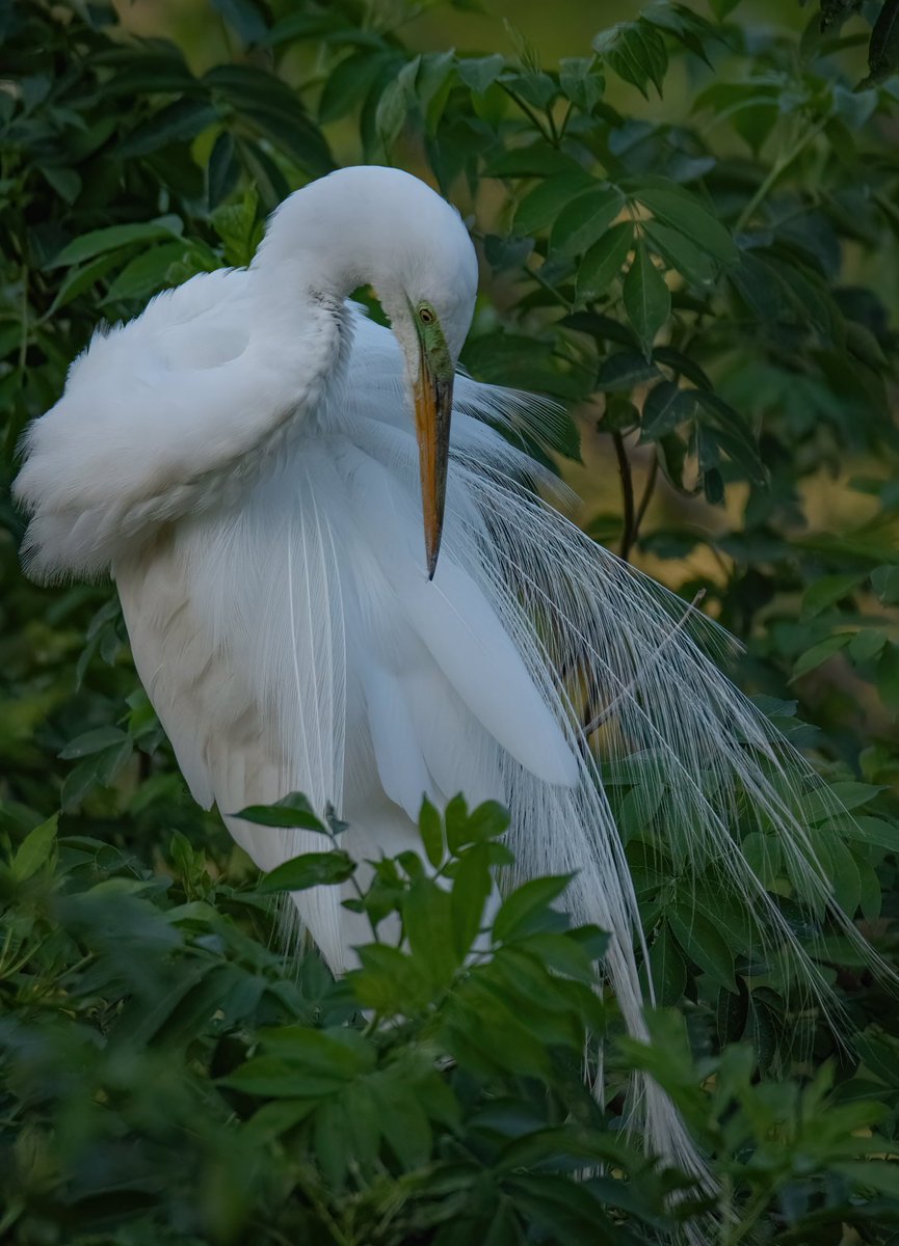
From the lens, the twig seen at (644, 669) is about 42in away.
